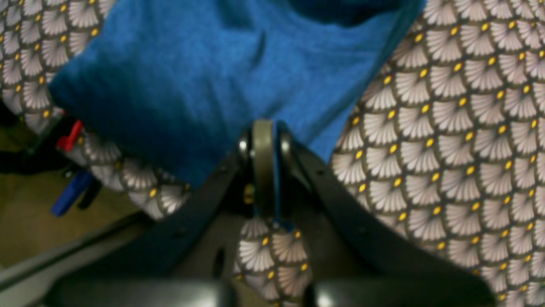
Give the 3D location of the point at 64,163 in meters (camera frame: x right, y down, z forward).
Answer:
(-0.188, 0.009, 0.209)

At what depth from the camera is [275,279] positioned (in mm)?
191

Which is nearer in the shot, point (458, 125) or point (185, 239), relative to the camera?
point (185, 239)

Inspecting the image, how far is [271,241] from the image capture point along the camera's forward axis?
7.45 inches

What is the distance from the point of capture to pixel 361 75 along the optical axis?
0.18 m

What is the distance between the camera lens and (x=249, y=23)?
0.585 feet

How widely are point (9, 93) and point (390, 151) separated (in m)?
0.32

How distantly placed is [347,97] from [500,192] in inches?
5.74

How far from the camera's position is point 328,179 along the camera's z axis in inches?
3.12

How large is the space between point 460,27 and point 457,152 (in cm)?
9.9

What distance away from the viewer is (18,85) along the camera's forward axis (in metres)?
0.20

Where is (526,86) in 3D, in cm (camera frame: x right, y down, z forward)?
(20.0, -5.3, 18.1)

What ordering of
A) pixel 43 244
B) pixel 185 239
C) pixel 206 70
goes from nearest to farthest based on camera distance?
pixel 185 239 → pixel 206 70 → pixel 43 244

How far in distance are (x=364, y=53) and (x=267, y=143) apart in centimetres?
13.5

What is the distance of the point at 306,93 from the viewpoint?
7.05 inches

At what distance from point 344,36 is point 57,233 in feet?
4.39

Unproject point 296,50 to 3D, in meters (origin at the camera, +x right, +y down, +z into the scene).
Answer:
(0.018, -0.082, 0.183)

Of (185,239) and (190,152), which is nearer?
(185,239)

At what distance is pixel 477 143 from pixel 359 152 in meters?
0.09

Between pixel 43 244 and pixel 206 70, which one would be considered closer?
pixel 206 70

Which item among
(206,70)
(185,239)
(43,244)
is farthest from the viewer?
(43,244)

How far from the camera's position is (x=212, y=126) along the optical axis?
171 millimetres

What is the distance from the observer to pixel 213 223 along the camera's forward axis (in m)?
0.07
